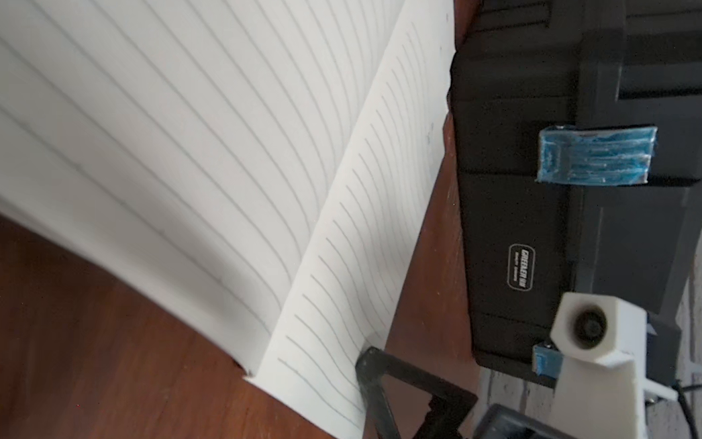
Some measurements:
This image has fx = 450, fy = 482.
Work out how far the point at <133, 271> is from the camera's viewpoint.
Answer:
0.102 m
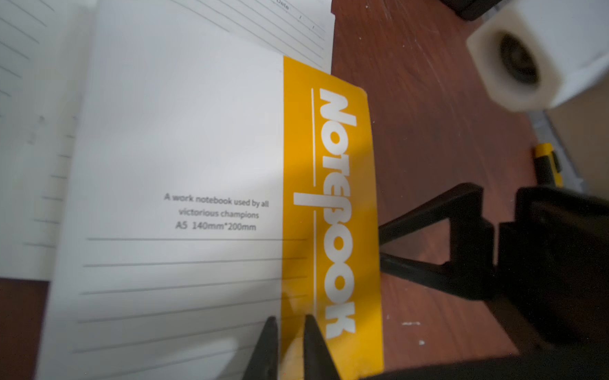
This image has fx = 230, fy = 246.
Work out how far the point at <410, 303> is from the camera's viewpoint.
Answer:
0.169 m
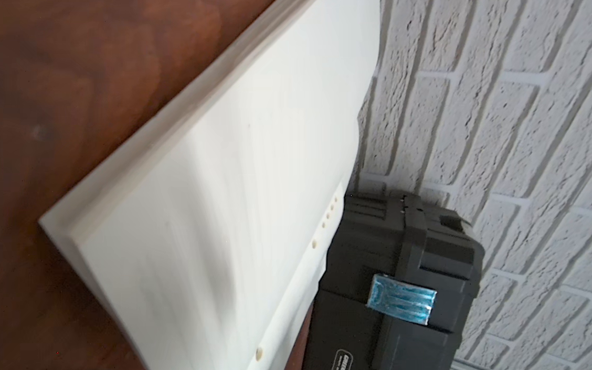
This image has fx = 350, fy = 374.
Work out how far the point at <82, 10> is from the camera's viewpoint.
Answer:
0.056 m
